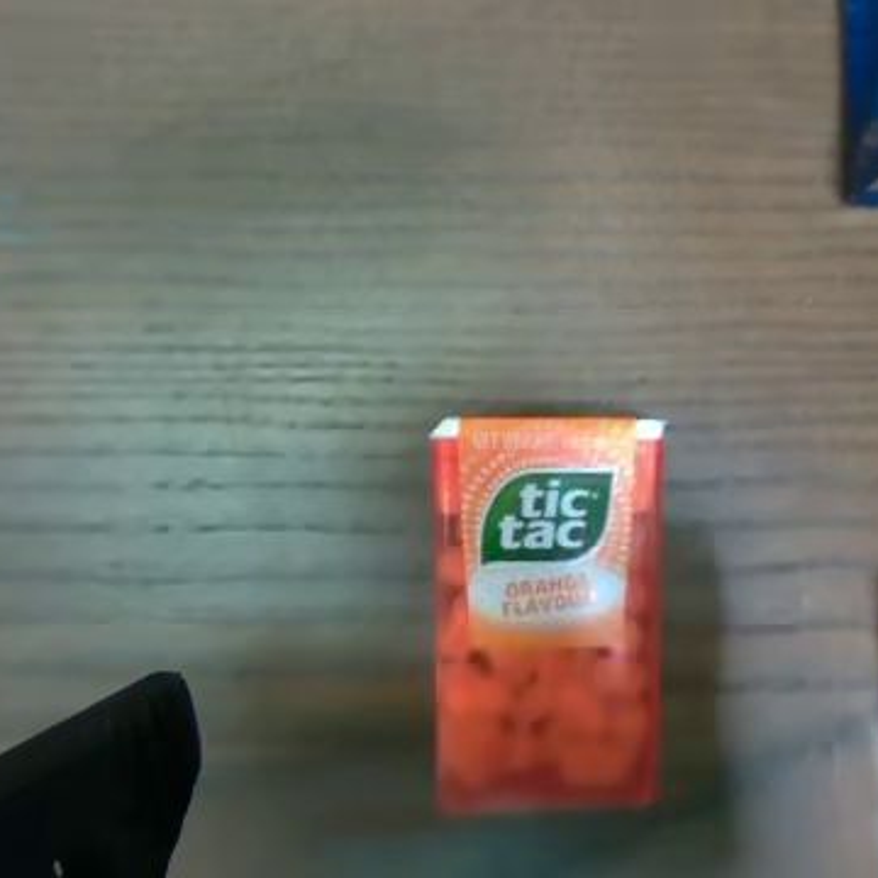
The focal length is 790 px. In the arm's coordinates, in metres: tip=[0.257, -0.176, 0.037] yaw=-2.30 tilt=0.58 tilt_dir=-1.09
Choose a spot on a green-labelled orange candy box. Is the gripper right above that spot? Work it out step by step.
Green-labelled orange candy box: at (547, 613)
Going straight down, the gripper lands at: (516, 685)
Error right in the image ≈ 0.004 m
Error up in the image ≈ 0.012 m
Image right, in the arm's axes = (cos(yaw), sin(yaw)) = (cos(-2.30), sin(-2.30)) = (-0.666, -0.746)
Image up, in the arm's axes = (-sin(yaw), cos(yaw)) = (0.746, -0.666)
Move = error right · image right + error up · image up = 0.004 · (-0.666, -0.746) + 0.012 · (0.746, -0.666) = (0.006, -0.011) m
Target = tip + move = (0.257, -0.176) + (0.006, -0.011) = (0.263, -0.187) m
Distance to move = √(0.006² + (-0.011)²) = 0.013 m
Lined up (within 0.02 m)? 0.013 < 0.02, so yes
